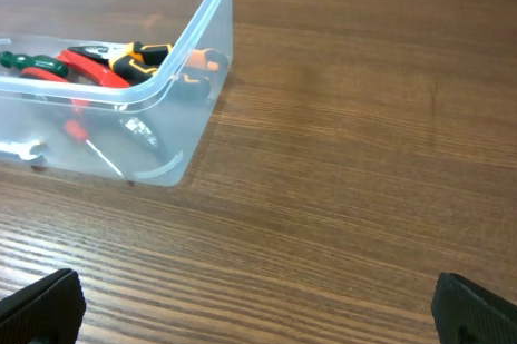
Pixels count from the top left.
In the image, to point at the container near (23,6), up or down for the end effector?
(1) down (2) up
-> 2
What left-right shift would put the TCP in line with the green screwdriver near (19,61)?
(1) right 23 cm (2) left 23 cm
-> 2
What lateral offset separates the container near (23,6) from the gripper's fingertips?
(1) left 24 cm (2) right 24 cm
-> 1
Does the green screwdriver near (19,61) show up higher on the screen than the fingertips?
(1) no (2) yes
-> 2
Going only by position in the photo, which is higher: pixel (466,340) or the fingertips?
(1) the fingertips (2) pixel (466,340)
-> 1
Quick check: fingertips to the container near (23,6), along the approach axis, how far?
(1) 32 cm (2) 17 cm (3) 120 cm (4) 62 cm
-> 1
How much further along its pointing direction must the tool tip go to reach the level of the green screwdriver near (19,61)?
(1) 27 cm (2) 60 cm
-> 1
